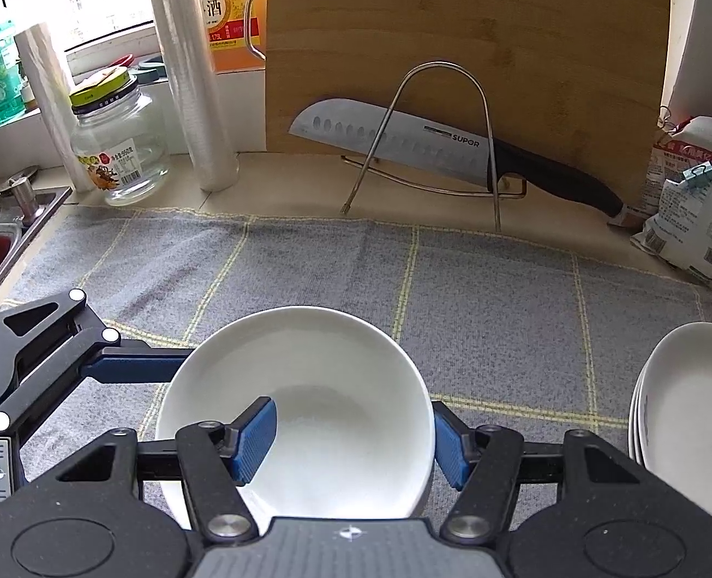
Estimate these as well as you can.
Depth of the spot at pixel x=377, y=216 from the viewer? Around 37.0 cm.
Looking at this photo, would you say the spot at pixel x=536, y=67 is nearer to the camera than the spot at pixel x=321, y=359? No.
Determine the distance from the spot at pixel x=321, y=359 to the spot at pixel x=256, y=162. Around 35.7 cm.
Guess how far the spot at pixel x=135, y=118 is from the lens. Around 36.4 cm.
